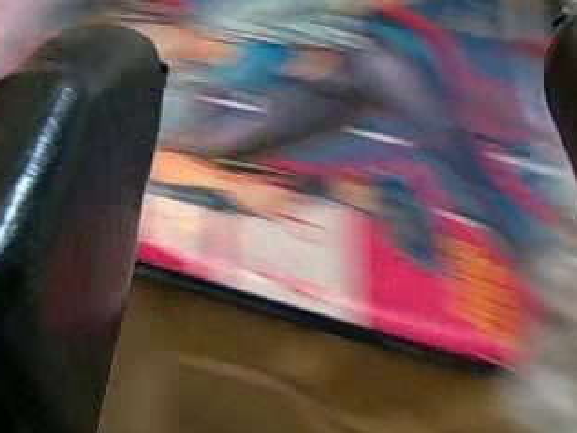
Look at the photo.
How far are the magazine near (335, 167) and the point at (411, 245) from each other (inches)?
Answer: 1.6
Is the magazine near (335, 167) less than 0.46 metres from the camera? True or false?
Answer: True
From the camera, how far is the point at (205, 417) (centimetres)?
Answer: 25.4
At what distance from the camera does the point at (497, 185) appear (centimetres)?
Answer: 24.5
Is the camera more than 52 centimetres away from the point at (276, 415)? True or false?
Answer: False
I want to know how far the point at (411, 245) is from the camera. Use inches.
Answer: 9.4
